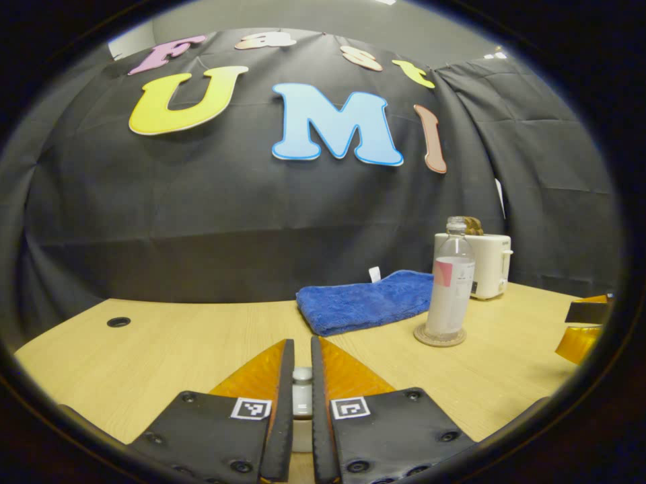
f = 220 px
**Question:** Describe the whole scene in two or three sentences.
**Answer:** A two-fingered gripper with orange and black fingers reaches over a light wooden table that holds a folded blue cloth, a bottle on a round coaster and a white toaster. Behind the table hangs a black curtain with colourful cut-out letters on it. The view is rounded by a wide-angle lens, with dark corners.

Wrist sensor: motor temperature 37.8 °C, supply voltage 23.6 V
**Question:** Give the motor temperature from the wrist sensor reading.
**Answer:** 37.8 °C

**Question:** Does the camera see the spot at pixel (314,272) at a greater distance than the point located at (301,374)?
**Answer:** yes

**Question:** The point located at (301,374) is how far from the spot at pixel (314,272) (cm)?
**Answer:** 44.2 centimeters

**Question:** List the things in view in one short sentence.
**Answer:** In view are a gripper, a table, a blue cloth, a bottle on a coaster, a white toaster and colourful letters on a black curtain.

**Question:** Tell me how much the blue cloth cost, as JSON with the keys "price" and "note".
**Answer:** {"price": null, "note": "The photo doesn't show what the blue cloth cost."}

